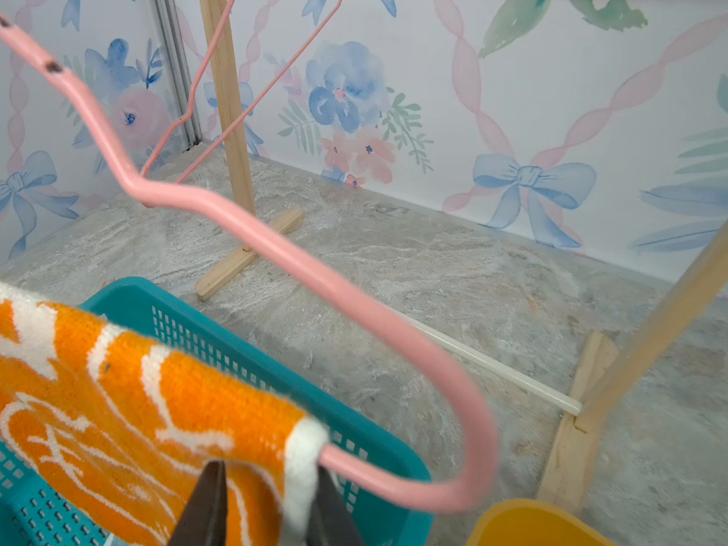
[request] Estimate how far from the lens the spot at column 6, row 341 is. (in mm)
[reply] Roughly 111 mm from the viewpoint.
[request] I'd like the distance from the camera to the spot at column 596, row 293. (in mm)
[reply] The spot at column 596, row 293 sits about 575 mm away.
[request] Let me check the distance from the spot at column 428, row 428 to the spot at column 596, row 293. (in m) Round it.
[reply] Straight line: 0.30 m.
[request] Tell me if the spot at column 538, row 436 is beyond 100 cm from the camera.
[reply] No.
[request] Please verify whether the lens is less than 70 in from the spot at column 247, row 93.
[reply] Yes.
